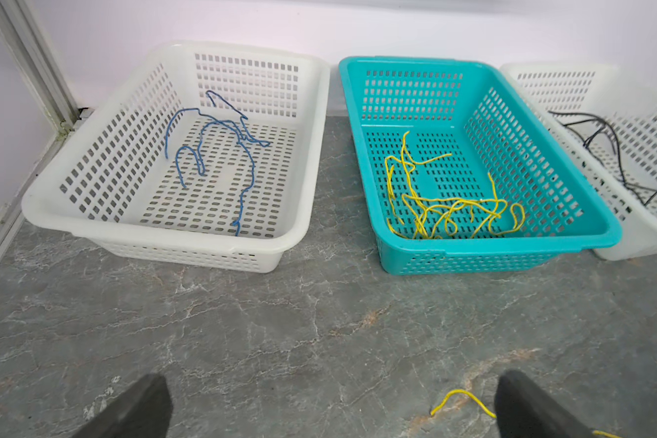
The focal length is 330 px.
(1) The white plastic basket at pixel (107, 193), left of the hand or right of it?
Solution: That's left.
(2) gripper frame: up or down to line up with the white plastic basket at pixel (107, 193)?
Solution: The gripper should go down.
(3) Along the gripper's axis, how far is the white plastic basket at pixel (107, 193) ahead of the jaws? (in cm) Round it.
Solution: Roughly 30 cm ahead of the tips.
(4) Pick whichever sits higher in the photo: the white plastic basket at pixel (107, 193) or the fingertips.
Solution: In the photo, the white plastic basket at pixel (107, 193) appears higher than the fingertips.
